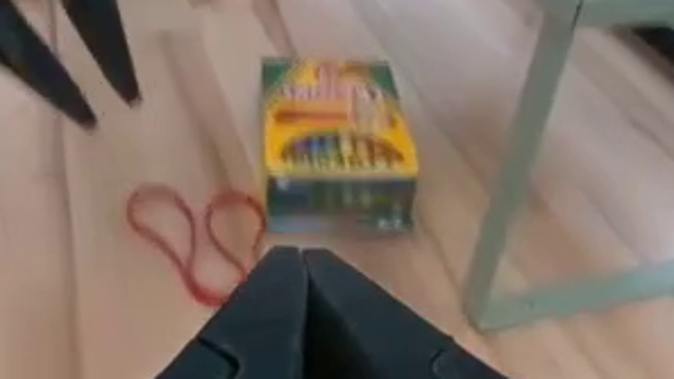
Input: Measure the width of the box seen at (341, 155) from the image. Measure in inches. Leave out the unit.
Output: 2.9
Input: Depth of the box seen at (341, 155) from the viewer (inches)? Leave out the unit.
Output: 13.9
